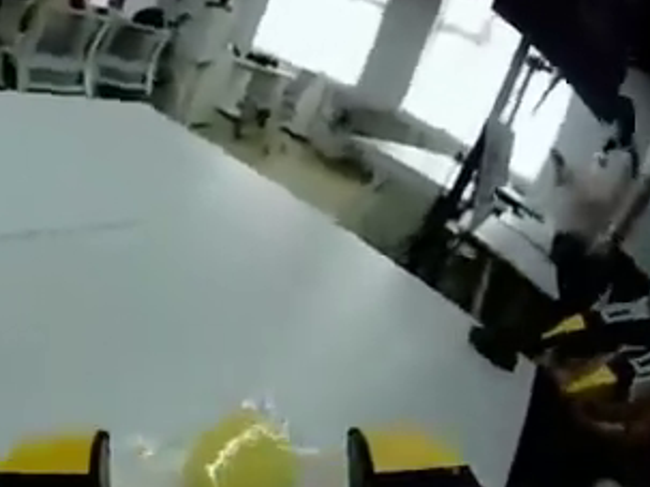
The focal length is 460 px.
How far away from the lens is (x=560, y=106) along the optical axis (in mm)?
4056

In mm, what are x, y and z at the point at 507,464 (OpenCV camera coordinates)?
(230, 260, 468)

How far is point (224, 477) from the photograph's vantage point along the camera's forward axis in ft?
0.86

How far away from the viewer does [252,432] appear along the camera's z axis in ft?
1.00

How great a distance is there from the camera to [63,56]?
2.06 m

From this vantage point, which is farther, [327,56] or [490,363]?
[327,56]

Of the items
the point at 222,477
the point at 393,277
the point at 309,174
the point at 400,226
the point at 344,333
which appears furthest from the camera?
the point at 309,174

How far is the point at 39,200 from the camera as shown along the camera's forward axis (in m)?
0.50

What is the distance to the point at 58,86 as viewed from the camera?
2.16 meters

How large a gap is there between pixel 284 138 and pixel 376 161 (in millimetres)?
3230

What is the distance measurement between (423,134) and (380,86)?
74.5 centimetres

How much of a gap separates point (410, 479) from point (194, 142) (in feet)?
3.36

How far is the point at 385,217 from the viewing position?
10.717ft

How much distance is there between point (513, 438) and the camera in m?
0.52

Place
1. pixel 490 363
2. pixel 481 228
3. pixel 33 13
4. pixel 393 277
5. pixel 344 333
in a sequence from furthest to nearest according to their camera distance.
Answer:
pixel 33 13, pixel 481 228, pixel 393 277, pixel 490 363, pixel 344 333

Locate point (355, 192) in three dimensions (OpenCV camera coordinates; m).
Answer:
(0.303, -0.505, 4.491)

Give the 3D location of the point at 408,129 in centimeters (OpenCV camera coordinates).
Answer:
(95.8, -123.5, 489.1)

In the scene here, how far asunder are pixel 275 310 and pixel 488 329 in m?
0.40

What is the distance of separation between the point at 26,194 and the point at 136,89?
2.85 m

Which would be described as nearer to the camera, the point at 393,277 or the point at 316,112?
the point at 393,277

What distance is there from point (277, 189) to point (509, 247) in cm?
52.9

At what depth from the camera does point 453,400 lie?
54.2 centimetres

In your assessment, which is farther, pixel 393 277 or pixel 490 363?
pixel 393 277
